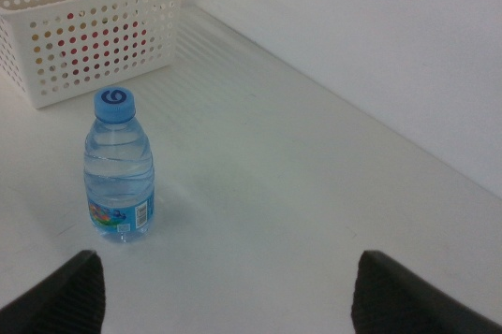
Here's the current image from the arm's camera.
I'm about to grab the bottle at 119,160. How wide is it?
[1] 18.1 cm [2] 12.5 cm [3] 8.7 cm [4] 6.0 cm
4
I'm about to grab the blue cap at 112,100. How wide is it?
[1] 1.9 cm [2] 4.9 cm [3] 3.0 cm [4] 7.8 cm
3
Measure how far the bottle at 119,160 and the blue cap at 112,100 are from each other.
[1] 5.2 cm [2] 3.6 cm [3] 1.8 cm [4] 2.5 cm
1
